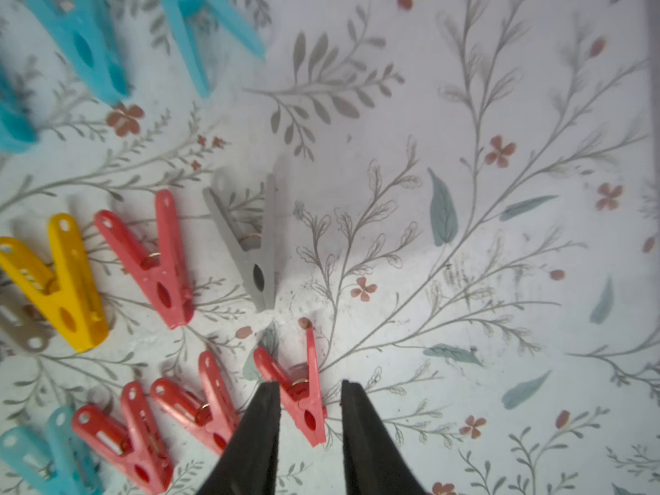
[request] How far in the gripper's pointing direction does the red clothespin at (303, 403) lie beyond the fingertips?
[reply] ~2.6 cm.
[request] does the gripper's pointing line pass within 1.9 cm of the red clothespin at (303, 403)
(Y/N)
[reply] N.
